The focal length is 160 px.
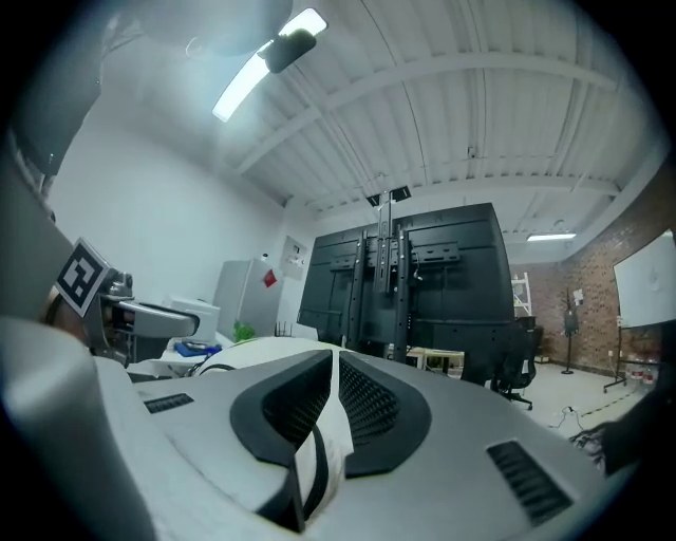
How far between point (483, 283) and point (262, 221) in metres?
2.687

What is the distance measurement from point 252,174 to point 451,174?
3.111 metres

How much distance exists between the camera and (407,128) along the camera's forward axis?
4.633 feet

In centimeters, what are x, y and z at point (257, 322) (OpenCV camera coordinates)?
(-87.2, 58.7, 159.3)

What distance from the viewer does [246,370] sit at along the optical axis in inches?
2.66

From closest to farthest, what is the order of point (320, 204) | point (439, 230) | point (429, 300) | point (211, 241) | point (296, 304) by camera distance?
point (429, 300) → point (439, 230) → point (211, 241) → point (296, 304) → point (320, 204)

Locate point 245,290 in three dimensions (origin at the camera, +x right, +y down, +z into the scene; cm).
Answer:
(-93.0, 21.3, 149.0)

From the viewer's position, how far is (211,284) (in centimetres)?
166.4

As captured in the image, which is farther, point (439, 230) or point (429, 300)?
point (439, 230)

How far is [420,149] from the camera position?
163.7 centimetres

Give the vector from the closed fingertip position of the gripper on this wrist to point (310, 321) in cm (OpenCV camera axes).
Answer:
(-17.4, 30.0, 92.7)

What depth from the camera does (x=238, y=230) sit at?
2013 mm

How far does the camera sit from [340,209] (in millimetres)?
2926

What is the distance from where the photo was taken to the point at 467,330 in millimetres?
513

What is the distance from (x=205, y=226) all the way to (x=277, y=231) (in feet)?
3.708

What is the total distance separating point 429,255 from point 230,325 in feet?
5.852

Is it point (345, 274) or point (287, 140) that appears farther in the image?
point (287, 140)

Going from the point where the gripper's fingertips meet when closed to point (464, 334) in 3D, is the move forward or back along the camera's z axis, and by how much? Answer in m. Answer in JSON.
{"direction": "forward", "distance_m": 0.407}

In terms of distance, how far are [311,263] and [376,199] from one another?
70.4 centimetres

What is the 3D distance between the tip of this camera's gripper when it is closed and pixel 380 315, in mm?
691

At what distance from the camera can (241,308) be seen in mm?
1433

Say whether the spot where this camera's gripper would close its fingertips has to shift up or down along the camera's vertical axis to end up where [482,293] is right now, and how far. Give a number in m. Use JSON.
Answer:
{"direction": "down", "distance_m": 0.049}

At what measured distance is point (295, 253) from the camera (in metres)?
2.687

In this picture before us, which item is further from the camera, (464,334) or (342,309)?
(342,309)

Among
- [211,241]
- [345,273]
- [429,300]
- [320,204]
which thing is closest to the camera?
[429,300]

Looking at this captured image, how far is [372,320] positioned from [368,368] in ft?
2.356

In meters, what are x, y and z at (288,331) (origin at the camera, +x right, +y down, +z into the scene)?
(-0.756, 0.976, 2.360)
